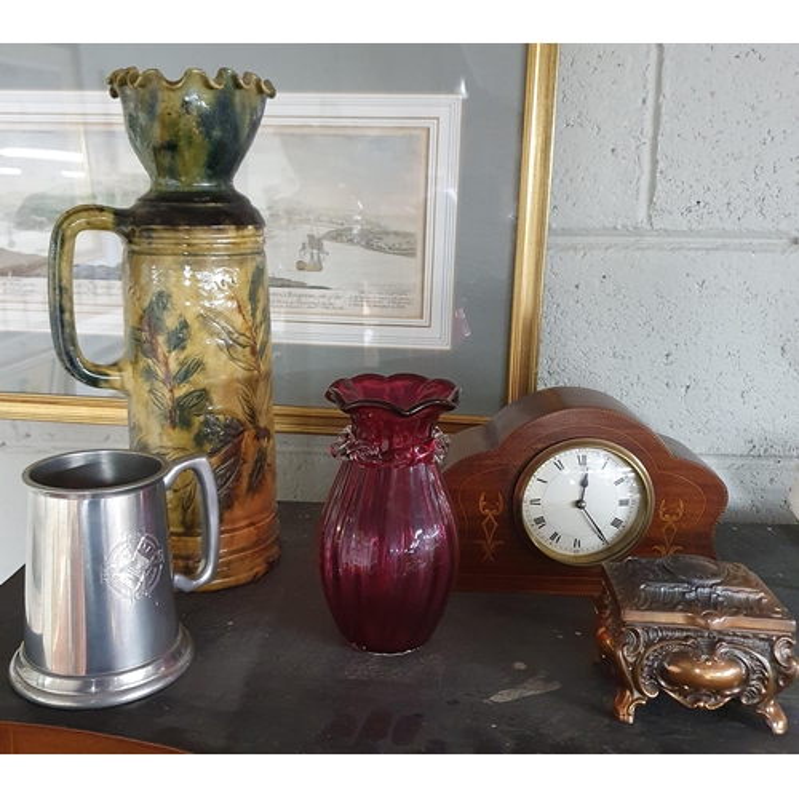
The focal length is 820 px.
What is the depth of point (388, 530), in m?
0.594
